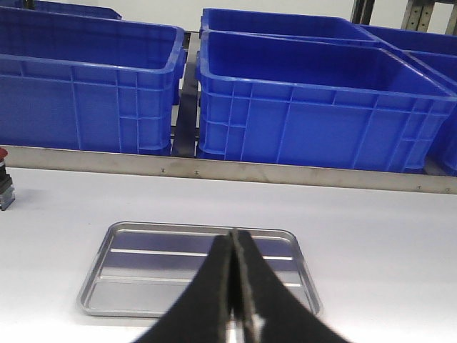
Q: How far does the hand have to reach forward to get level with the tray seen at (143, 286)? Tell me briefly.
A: Approx. 188 mm.
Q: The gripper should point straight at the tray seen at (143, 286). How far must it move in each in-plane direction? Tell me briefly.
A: Shift it 86 mm to the left and 166 mm down.
